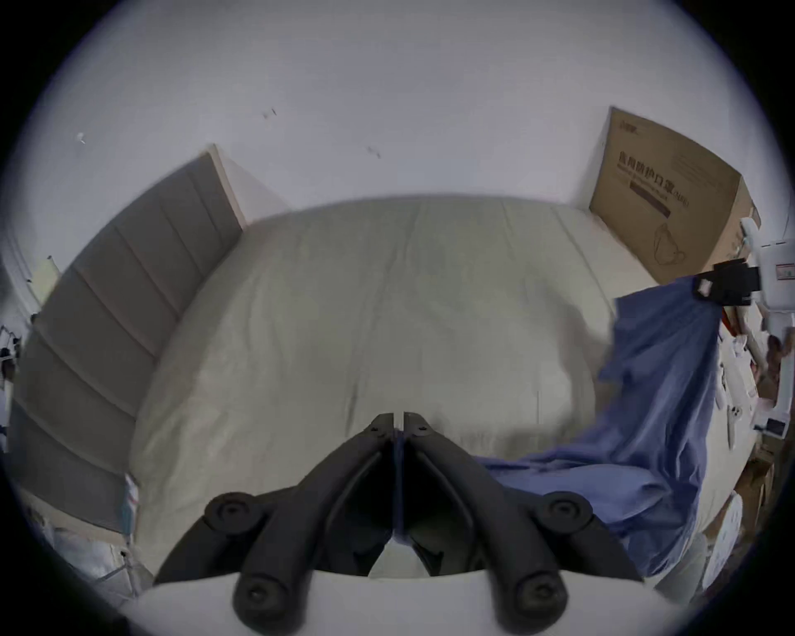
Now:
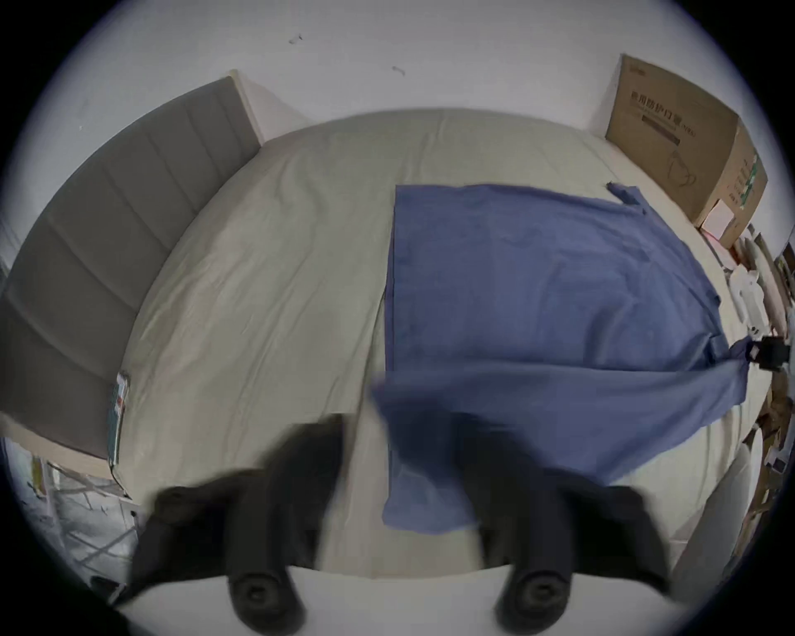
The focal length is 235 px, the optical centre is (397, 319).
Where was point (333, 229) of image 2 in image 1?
[295, 406]
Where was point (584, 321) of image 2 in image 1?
hidden
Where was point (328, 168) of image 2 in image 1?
[294, 304]
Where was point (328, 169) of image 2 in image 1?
[294, 307]
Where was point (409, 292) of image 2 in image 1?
hidden
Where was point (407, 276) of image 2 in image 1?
hidden
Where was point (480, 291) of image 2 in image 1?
hidden
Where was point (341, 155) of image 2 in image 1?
[309, 282]
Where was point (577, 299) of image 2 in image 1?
hidden
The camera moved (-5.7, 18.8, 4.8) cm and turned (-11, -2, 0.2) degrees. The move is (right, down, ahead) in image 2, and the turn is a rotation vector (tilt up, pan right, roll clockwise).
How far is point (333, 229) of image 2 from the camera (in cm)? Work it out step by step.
Match in image 1: (295, 406)
Lens distortion: too large to triangulate
Depth by eye: about 29.2 cm
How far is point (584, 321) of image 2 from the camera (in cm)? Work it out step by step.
Match in image 1: hidden, so can't triangulate
Depth by eye: about 19.1 cm
